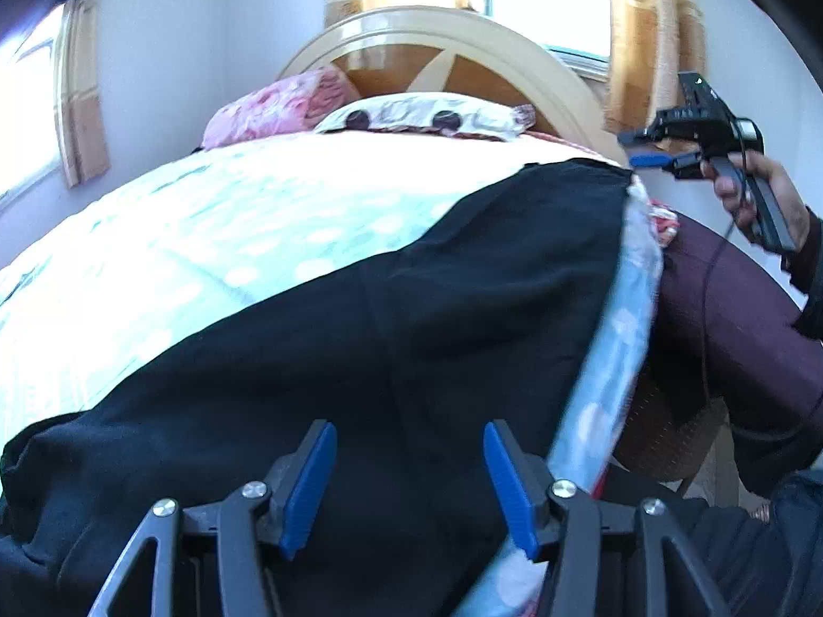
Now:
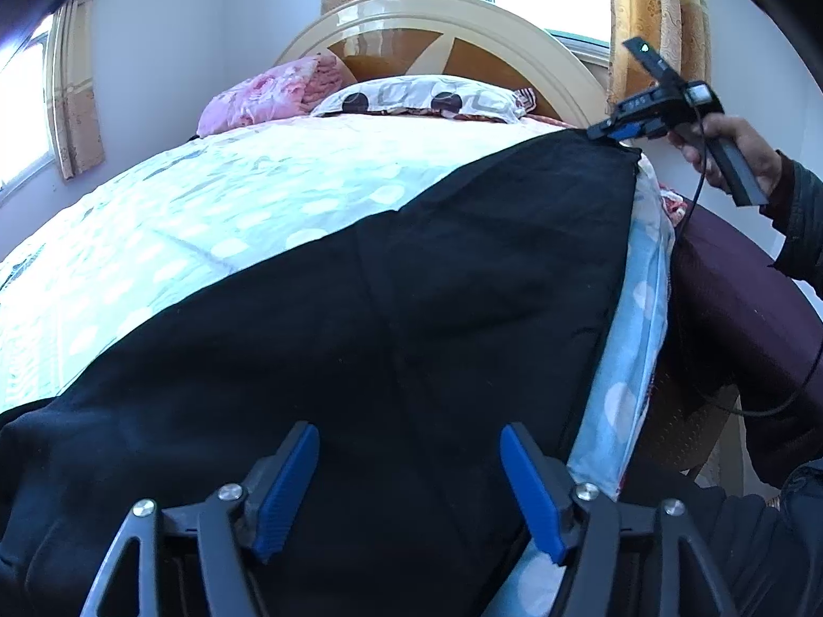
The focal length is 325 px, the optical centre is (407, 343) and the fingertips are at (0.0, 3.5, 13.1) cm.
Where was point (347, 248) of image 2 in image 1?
[352, 279]
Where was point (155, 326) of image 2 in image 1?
[180, 351]
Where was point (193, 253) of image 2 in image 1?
[207, 279]
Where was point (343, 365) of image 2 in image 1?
[347, 391]
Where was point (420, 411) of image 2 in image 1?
[411, 431]
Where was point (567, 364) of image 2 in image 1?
[542, 389]
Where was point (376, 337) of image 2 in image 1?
[377, 357]
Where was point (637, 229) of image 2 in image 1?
[622, 256]
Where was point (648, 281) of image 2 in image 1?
[629, 307]
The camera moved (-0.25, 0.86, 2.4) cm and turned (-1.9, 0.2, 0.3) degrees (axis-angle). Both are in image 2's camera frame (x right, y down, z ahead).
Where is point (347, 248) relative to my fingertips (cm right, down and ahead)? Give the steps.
Same point in image 1: (352, 279)
Lens distortion: too large to triangulate
Estimated depth ≈ 16.4 cm
Right of the camera ≈ -3.1 cm
Down from the camera ≈ -5.0 cm
Offset = (right, down, depth) - fingertips = (-3.1, -5.0, 16.4) - (0.0, 3.5, 13.1) = (-3.1, -8.5, 3.3) cm
If I closed now, would that point be between the fingertips? no
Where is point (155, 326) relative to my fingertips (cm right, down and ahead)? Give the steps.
Same point in image 1: (180, 351)
Lens distortion: too large to triangulate
Estimated depth ≈ 11.7 cm
Right of the camera ≈ -11.7 cm
Down from the camera ≈ -0.8 cm
Offset = (right, down, depth) - fingertips = (-11.7, -0.8, 11.7) - (0.0, 3.5, 13.1) = (-11.7, -4.3, -1.4) cm
If I closed now, would that point be between the fingertips? no
